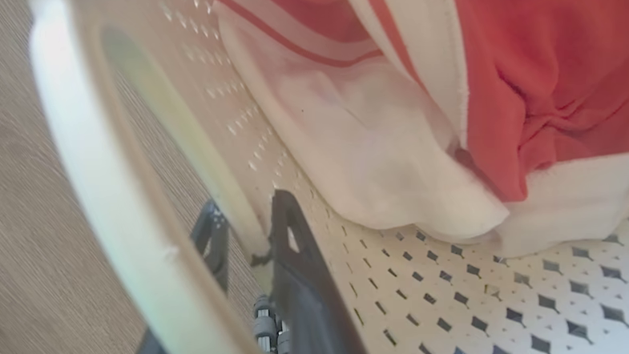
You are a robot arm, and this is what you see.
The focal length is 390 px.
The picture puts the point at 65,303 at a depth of 0.43 m.
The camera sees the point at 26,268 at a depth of 0.42 m.
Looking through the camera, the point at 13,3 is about 0.35 m away.
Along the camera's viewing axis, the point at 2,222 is 0.40 m out.
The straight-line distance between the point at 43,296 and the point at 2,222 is 0.10 m.
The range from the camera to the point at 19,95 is 0.37 m.
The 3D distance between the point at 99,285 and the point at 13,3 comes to 0.32 m.
